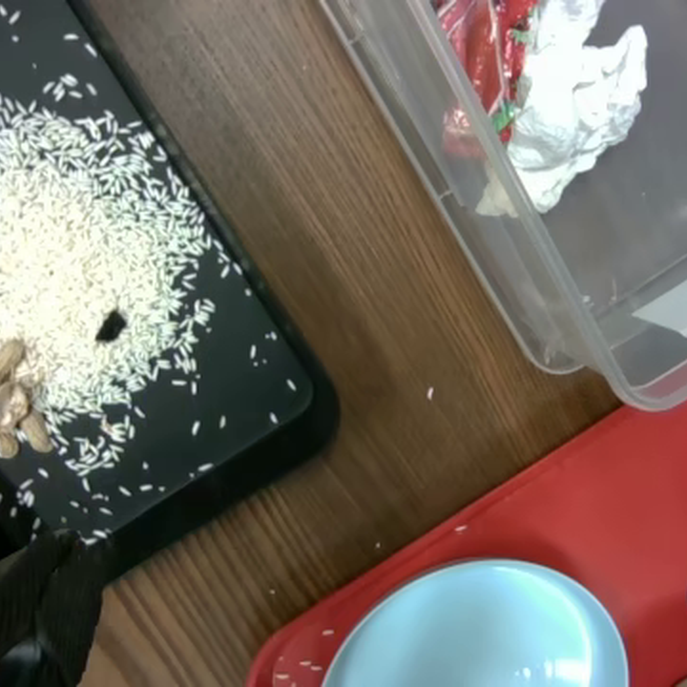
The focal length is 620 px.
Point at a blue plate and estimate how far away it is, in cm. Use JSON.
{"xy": [495, 623], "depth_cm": 36.3}
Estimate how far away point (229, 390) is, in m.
0.312
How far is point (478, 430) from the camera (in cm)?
34.4
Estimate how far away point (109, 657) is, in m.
0.326
